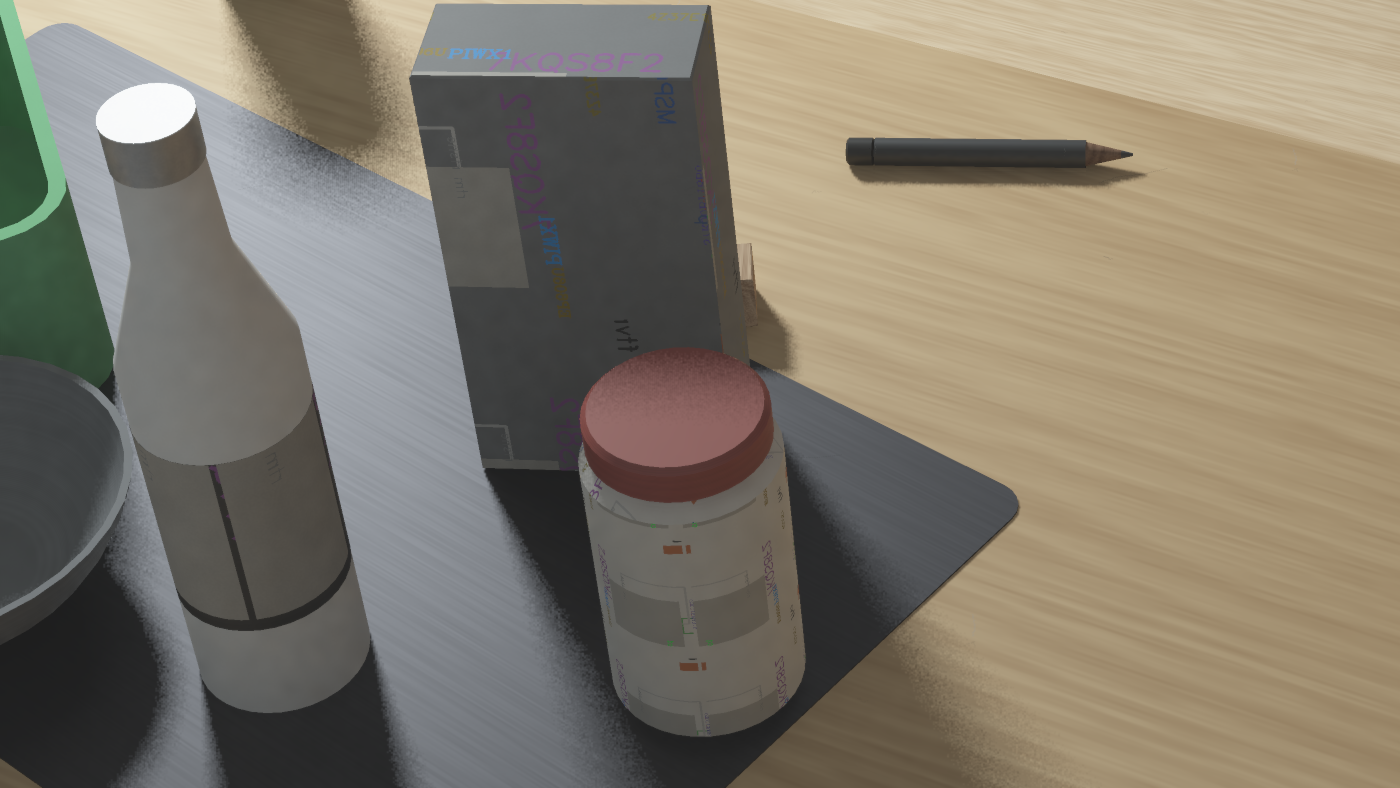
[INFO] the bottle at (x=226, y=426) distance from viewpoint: 98 centimeters
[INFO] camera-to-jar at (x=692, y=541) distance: 98 centimeters
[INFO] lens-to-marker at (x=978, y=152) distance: 125 centimeters
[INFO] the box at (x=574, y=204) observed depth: 106 centimeters
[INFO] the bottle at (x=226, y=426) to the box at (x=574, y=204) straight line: 15 centimeters
